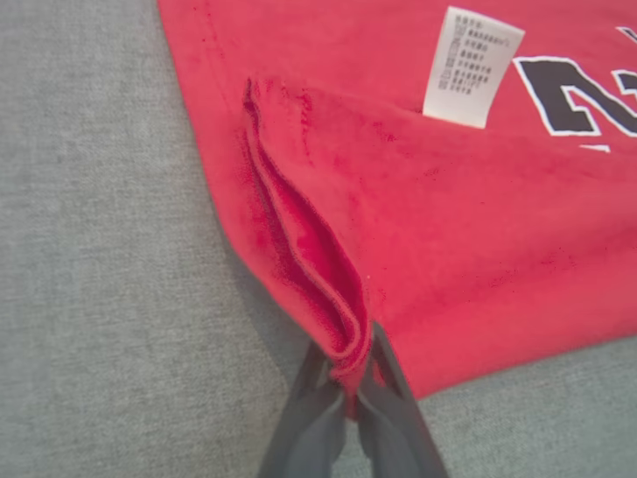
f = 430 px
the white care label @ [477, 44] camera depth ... 5.0 inches.
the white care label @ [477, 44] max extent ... 1.3 inches.
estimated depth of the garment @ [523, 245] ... 5.7 inches.
